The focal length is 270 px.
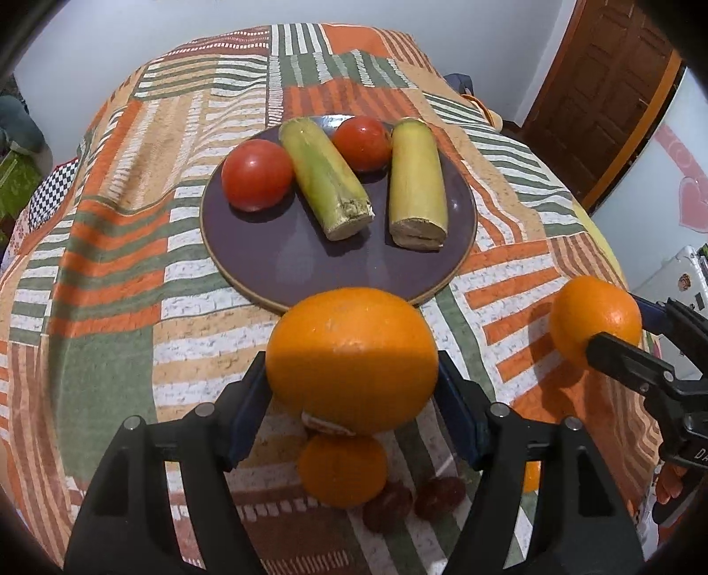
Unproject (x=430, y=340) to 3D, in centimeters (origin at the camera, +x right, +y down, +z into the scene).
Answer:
(2.7, 2.0, 9.5)

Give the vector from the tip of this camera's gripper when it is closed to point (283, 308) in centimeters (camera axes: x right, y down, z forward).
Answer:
(-3.7, -2.3, 0.8)

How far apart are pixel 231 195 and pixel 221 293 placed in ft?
0.20

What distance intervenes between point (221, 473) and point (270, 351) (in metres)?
0.05

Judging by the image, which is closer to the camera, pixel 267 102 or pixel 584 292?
pixel 584 292

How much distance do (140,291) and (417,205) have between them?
0.612ft

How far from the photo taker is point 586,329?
0.10m

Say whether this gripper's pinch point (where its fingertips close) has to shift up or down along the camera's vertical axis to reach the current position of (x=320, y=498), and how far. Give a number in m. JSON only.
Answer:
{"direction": "down", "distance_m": 0.050}

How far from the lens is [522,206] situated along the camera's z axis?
213 millimetres

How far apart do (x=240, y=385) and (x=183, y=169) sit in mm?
207

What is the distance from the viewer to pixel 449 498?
92 millimetres

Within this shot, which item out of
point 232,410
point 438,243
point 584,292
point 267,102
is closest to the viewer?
point 232,410

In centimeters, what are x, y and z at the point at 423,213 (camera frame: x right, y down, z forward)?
(3.9, -4.1, 14.8)

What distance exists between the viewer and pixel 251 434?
7.5 centimetres

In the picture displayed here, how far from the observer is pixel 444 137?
0.25 meters

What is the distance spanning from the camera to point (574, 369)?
136mm

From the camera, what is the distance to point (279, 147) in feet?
0.52

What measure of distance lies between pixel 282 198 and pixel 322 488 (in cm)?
16.5

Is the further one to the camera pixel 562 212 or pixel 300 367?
pixel 562 212

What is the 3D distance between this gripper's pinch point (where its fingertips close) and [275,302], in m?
0.05

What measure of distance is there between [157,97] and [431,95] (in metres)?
0.39

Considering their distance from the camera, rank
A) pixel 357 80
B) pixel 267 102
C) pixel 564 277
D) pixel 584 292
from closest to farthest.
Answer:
pixel 584 292
pixel 564 277
pixel 267 102
pixel 357 80

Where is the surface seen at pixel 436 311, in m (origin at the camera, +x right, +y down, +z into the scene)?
(0.047, 0.015, 0.152)

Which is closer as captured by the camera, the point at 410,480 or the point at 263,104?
the point at 410,480

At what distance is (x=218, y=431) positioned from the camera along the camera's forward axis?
64 mm

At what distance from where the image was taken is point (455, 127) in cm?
26.7

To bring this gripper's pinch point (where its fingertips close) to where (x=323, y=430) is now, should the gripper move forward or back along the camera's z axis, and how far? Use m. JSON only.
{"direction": "back", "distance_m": 0.046}
